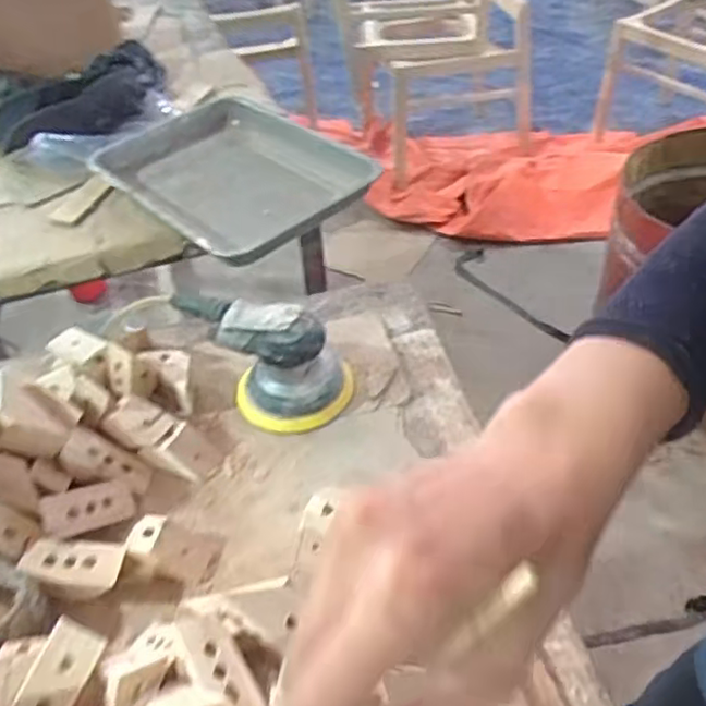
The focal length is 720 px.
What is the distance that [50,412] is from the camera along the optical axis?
0.650 m

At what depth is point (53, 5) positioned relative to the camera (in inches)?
56.36

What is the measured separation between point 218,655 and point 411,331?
16.95 inches

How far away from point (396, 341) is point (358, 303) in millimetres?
78

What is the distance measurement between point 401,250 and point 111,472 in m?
1.808

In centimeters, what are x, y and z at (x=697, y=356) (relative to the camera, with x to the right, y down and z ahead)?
(14.0, 0.2, 29.3)

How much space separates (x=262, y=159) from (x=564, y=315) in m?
1.142

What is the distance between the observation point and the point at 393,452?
0.684 meters

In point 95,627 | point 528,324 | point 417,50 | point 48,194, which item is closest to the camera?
point 95,627

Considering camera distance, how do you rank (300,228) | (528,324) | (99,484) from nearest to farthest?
(99,484), (300,228), (528,324)

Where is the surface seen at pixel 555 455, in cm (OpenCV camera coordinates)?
(6.8, 3.5, 24.5)

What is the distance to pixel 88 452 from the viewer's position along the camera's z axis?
667 millimetres

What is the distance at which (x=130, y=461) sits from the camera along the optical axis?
0.684m

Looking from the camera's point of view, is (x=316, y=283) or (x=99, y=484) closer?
(x=99, y=484)

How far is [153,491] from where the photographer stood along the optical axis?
2.220 ft

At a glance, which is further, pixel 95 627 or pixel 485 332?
pixel 485 332

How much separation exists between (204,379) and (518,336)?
1419 mm

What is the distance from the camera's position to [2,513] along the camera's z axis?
610 millimetres

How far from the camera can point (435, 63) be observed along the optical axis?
8.638 feet

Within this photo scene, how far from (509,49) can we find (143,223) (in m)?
1.900

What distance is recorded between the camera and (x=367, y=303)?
0.871 metres

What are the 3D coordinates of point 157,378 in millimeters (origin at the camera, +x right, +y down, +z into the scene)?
(-202, 26, 746)
